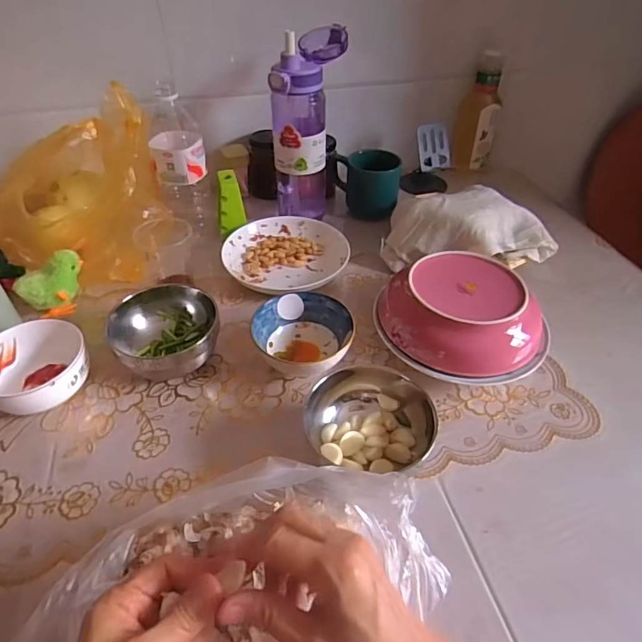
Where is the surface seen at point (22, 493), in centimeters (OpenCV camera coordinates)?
(-27.1, 15.6, 42.0)

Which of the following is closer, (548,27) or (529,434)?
(529,434)

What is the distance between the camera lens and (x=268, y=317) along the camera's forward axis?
20.91 inches

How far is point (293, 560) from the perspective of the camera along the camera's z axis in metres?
0.245

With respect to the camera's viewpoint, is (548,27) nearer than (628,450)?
No

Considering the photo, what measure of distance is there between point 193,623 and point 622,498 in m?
0.378

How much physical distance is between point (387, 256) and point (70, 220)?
43.2cm

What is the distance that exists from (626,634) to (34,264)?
0.724 meters

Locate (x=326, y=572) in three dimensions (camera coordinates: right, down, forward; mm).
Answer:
(3, 130, 239)

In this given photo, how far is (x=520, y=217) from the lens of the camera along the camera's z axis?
0.658 m

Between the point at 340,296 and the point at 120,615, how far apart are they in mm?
444

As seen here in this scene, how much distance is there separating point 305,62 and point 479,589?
624 mm

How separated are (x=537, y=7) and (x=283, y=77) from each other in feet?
4.217

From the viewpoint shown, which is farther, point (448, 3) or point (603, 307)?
point (448, 3)

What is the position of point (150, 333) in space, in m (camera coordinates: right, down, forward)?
(-0.195, 0.015, 0.530)

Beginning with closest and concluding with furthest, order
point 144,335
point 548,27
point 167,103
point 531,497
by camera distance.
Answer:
point 531,497, point 144,335, point 167,103, point 548,27

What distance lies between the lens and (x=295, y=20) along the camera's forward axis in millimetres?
805

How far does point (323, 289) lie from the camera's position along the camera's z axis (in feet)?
2.102

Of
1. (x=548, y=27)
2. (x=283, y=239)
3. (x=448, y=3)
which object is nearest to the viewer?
(x=283, y=239)

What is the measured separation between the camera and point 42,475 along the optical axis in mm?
432

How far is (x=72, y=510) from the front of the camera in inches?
16.12

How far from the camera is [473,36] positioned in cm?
167.6

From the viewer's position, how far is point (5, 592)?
36.1 centimetres
